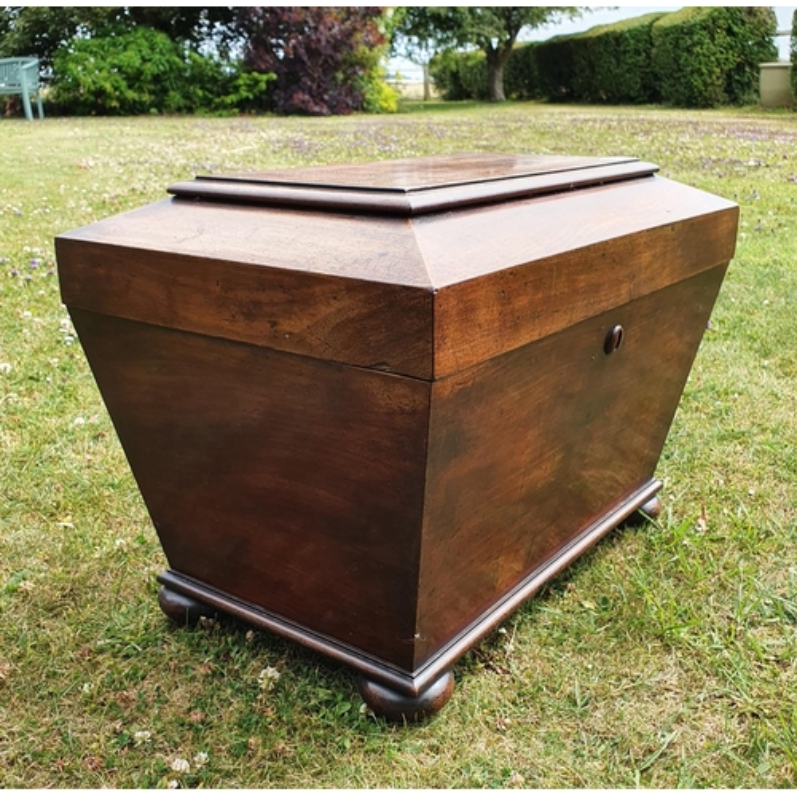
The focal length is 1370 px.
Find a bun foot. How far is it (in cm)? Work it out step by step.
Position in the image: (407, 703)
Edges: (365, 702), (450, 697)
Size in pixels = √((450 − 365)² + (702 − 697)²) = 85 px
True size ≈ 9.3 cm
Depth = focal length × true size ÷ size in pixels = 1370 × 9.3 ÷ 85 = 149.9 cm
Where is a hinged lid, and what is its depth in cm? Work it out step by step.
Position in the image: (413, 184)
Edges: (174, 193), (657, 169)
Size in pixels = √((657 − 174)² + (193 − 169)²) = 484 px
True size ≈ 53.6 cm
Depth = focal length × true size ÷ size in pixels = 1370 × 53.6 ÷ 484 = 151.7 cm
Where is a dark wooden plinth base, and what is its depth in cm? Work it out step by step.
Position in the image: (388, 676)
Edges: (172, 619), (660, 509)
Size in pixels = √((660 − 172)² + (619 − 509)²) = 500 px
True size ≈ 56.3 cm
Depth = focal length × true size ÷ size in pixels = 1370 × 56.3 ÷ 500 = 154.3 cm
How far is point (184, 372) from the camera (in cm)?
149.3
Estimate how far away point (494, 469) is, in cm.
147.4
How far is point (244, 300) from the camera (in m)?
1.392
